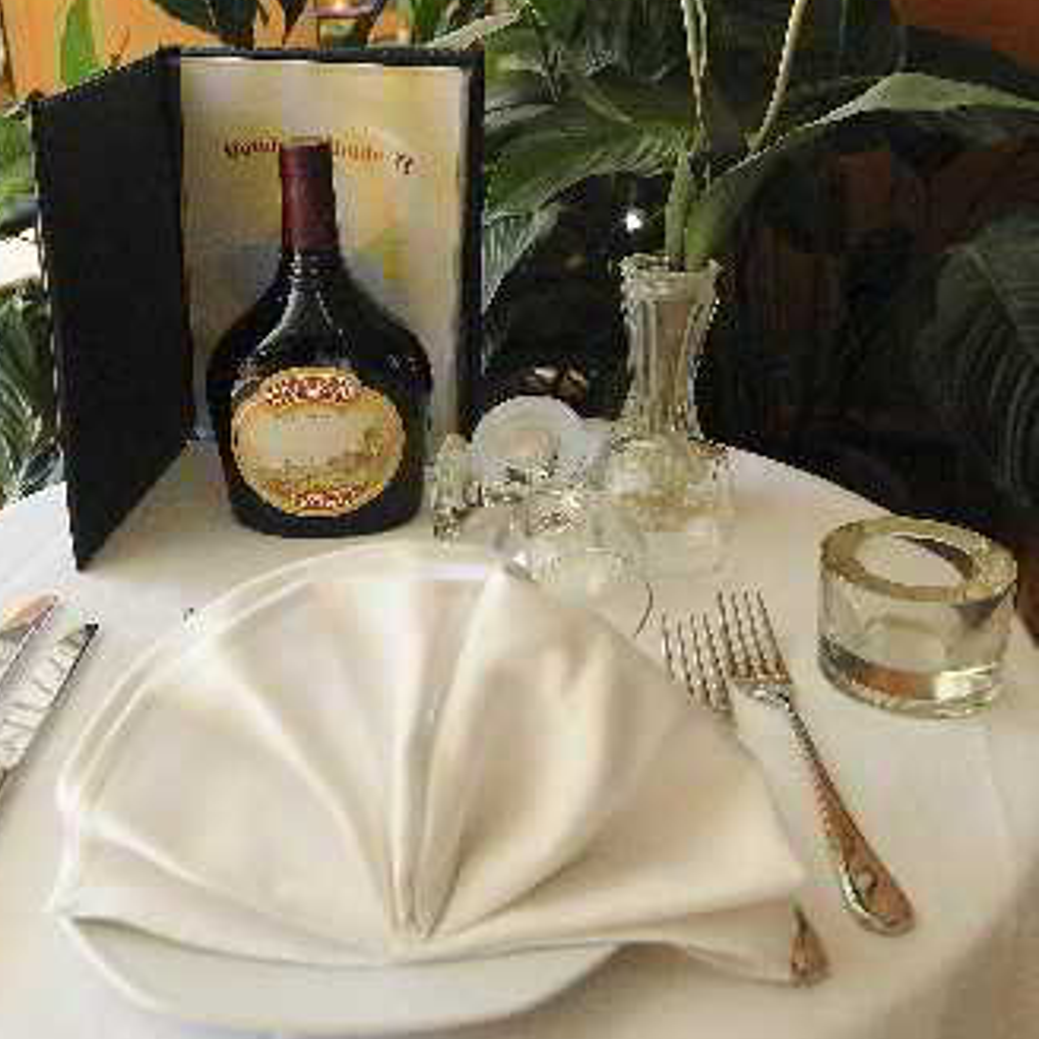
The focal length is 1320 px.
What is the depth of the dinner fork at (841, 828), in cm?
56.0
